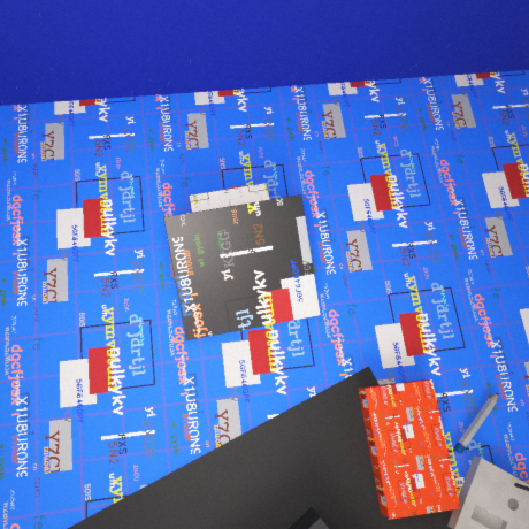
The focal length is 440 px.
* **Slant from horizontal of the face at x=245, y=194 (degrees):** 0
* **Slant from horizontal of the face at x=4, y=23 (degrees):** 90
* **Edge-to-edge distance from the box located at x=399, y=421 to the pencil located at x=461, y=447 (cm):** 1.8
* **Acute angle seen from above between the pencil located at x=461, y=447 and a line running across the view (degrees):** 49
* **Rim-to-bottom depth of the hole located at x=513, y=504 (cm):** 0.8
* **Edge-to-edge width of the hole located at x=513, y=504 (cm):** 1.2
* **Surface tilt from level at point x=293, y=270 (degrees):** 19
